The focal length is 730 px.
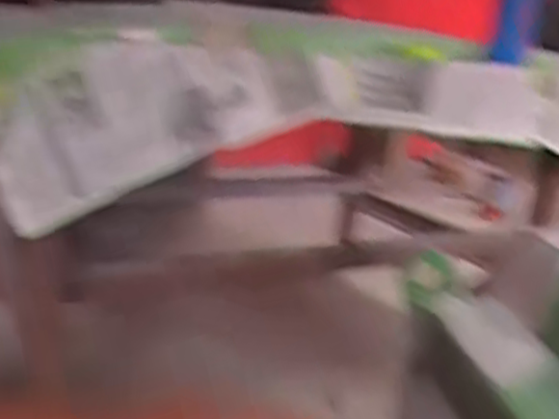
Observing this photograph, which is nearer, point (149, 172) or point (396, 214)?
point (149, 172)

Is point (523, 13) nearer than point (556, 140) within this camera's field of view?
Yes

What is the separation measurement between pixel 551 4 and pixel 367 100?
42.4cm

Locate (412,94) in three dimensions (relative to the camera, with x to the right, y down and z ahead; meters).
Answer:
(0.240, -0.206, 1.323)

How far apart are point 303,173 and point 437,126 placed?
1.037m

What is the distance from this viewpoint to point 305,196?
2.350 m

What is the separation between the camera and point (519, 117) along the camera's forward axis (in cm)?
150.7

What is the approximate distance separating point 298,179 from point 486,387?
189.3 cm

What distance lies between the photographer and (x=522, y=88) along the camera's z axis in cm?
147.3

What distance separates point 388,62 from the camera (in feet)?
4.116

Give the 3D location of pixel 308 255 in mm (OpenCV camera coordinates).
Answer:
(71, 111, 1765)

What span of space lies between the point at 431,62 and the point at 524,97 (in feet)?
0.910

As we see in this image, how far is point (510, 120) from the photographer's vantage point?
1.495 metres

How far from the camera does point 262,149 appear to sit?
7.694ft

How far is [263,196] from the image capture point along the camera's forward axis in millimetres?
2320

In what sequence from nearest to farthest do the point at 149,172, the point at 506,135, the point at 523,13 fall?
the point at 149,172 < the point at 523,13 < the point at 506,135

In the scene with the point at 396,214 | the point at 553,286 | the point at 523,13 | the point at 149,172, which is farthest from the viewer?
the point at 396,214

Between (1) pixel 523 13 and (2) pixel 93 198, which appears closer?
(2) pixel 93 198

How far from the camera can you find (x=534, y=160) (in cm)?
169.0

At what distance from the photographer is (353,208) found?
230.4cm

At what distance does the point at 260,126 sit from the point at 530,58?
62.0 cm

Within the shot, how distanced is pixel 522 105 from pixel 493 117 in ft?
0.222

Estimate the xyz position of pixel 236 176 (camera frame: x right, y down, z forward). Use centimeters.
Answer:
(-13.7, -10.5, 235.0)
